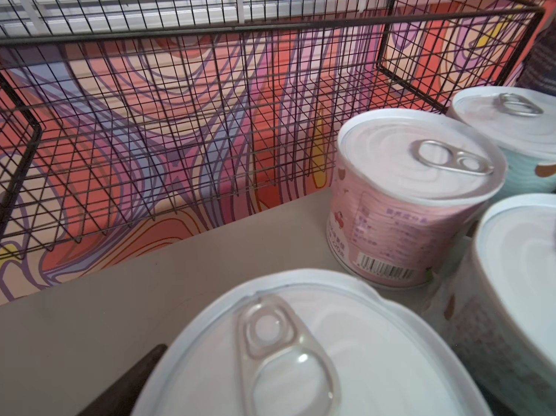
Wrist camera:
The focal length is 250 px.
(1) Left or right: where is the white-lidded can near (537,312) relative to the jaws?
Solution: right
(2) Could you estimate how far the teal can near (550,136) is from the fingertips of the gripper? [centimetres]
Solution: ~16.4 centimetres
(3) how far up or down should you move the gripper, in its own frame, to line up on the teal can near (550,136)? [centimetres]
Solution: up 6.5 centimetres
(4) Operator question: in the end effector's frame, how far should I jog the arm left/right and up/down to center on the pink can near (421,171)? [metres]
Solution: right 0.058 metres / up 0.056 metres
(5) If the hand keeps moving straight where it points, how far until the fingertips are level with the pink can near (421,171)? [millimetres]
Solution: ~45 millimetres
